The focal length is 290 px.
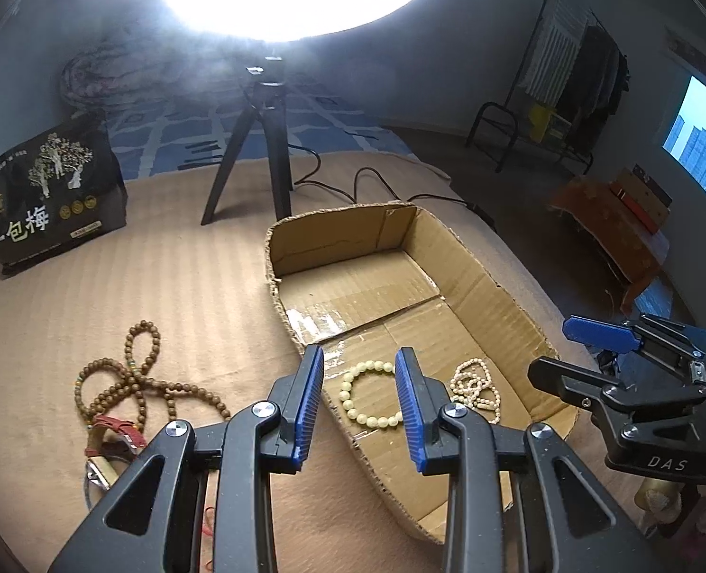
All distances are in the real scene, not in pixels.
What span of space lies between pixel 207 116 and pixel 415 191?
1.792 ft

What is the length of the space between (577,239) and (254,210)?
5.328 ft

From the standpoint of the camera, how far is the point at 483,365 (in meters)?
0.24

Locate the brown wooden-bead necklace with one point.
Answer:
(139, 384)

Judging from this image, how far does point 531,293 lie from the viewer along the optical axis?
0.34 m

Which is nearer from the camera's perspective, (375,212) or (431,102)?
(375,212)

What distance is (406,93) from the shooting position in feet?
4.80

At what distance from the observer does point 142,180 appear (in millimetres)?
333

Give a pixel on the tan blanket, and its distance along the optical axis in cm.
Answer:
[167,290], 23.9 cm

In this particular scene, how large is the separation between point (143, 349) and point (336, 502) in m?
0.19

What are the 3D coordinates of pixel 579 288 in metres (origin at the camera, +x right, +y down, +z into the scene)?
(0.941, 0.014, 0.950)

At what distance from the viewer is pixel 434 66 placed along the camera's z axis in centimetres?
134.0

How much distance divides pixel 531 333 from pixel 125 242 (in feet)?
1.41

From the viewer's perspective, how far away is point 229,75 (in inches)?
27.47

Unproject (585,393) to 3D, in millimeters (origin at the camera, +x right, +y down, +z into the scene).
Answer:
(106, 50, 95)

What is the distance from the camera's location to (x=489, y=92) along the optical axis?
5.098ft

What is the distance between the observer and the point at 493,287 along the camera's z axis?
0.24 meters

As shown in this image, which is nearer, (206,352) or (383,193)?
(206,352)

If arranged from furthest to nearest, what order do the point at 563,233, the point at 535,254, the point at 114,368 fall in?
the point at 563,233 → the point at 535,254 → the point at 114,368
